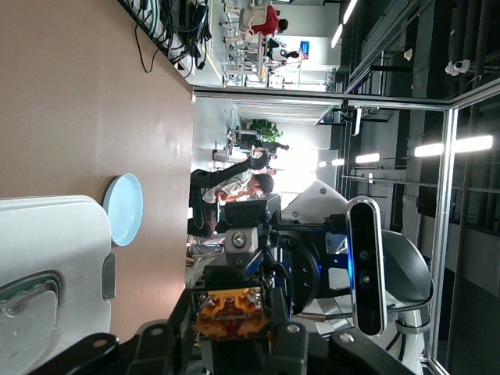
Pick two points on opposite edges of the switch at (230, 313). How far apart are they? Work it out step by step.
Real size ≈ 2.3 cm
Opposite edges: (228, 289), (232, 337)
Size in pixels = √((232 - 228)² + (337 - 289)²) = 48 px
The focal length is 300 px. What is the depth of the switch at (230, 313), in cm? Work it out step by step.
Depth = focal length × real size / size in pixels = 300 × 2.3 / 48 = 14.4 cm
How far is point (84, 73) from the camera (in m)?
0.60
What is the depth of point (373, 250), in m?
0.28
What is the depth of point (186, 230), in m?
1.47
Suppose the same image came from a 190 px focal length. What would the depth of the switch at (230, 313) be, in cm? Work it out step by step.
Depth = focal length × real size / size in pixels = 190 × 2.3 / 48 = 9.1 cm
